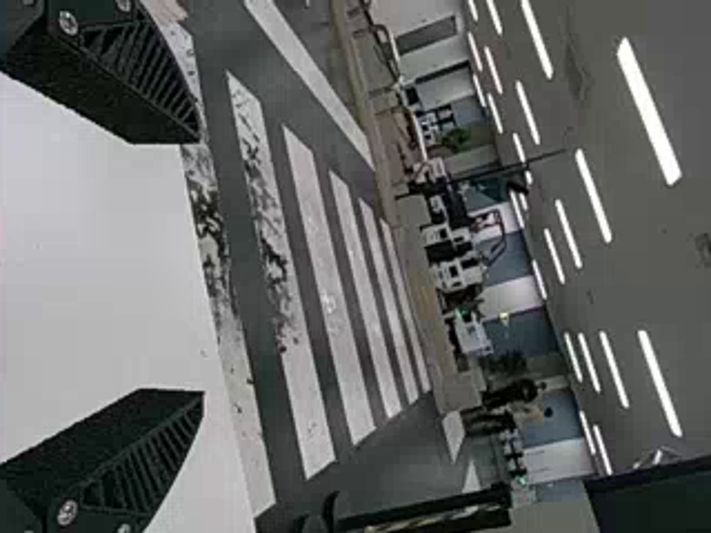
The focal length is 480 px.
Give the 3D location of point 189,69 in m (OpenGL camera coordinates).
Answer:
(-0.797, 0.952, -2.358)

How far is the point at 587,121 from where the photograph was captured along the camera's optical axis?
5516mm

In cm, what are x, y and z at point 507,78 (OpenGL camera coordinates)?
(311.0, 383.8, -965.8)

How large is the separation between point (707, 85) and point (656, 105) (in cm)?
75.7

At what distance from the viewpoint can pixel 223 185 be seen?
2.367m

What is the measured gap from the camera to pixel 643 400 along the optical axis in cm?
641.1

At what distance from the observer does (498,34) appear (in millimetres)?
9174

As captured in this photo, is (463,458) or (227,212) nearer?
(227,212)

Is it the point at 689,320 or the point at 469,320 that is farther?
the point at 469,320

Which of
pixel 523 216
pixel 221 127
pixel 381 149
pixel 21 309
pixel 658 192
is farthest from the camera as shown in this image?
pixel 523 216

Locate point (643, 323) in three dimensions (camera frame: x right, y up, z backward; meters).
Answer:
(3.379, -0.666, -5.482)

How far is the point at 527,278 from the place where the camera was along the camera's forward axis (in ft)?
47.853

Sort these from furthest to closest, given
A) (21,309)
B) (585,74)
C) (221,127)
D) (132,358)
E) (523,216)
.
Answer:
(523,216)
(585,74)
(221,127)
(132,358)
(21,309)

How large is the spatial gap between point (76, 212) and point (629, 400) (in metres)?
8.344

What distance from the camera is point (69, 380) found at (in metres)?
0.373

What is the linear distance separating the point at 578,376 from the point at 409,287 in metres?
6.995

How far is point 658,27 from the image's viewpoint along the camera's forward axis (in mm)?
3327

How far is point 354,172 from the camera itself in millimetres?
5368

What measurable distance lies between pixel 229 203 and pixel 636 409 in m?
6.993

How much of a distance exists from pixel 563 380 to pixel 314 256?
12613 millimetres

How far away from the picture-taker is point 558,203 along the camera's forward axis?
8.290 m

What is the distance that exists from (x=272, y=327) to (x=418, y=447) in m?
2.853
